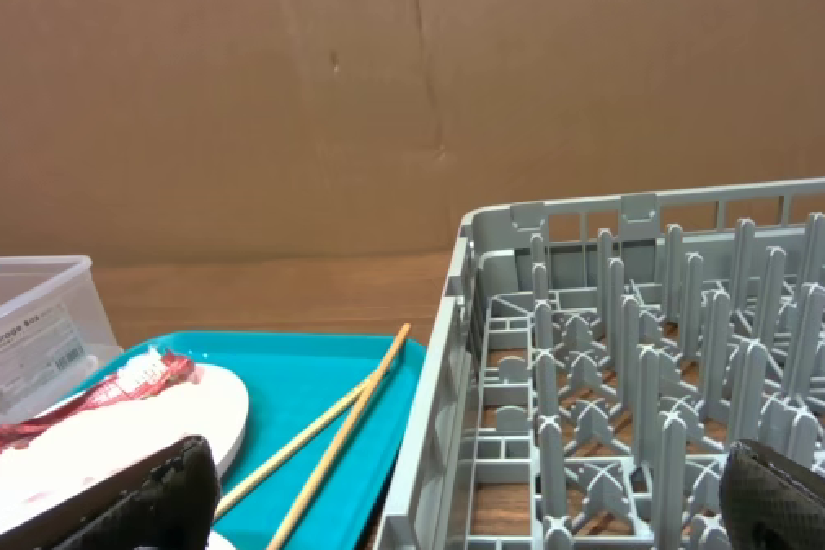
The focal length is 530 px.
If you push the chopstick at <328, 459> sideways from its right side, as seen from the camera, does it move away from the gripper or toward the gripper?
A) toward the gripper
B) away from the gripper
B)
Starting from the middle of the photo, should the arm slide right or left to avoid the red snack wrapper at <114, 390>?
A) right
B) left
A)
If the camera were pointing due north, would the chopstick at <328, 459> be east or west of the red snack wrapper at <114, 390>?
A) west
B) east
B)
